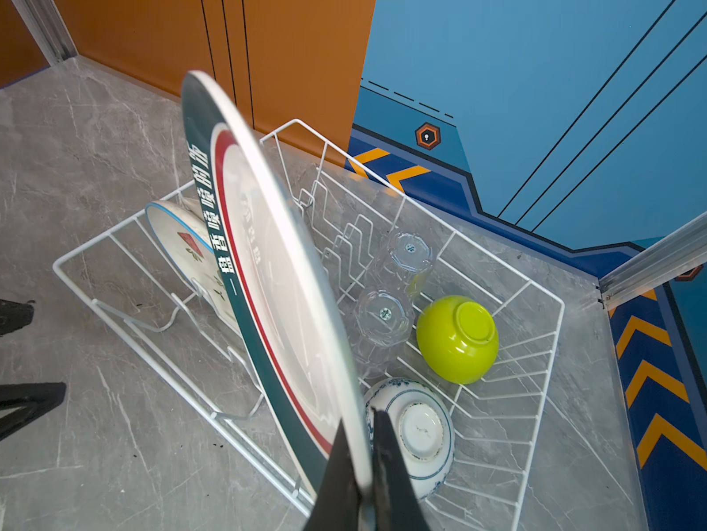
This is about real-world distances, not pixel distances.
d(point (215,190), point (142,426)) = 289 millimetres
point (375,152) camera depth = 566 millimetres
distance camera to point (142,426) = 330 millimetres
